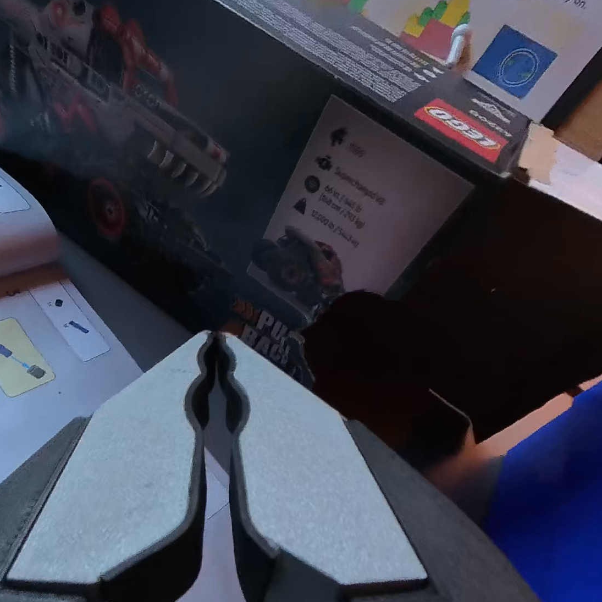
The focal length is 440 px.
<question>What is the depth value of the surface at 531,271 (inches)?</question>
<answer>9</answer>
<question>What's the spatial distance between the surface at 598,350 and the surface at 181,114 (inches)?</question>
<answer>9</answer>
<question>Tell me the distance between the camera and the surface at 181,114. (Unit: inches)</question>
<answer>7</answer>
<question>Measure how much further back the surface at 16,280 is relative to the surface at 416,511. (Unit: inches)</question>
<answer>5</answer>
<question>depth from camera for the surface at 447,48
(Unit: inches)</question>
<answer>11</answer>
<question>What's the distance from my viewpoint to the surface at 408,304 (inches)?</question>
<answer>11</answer>
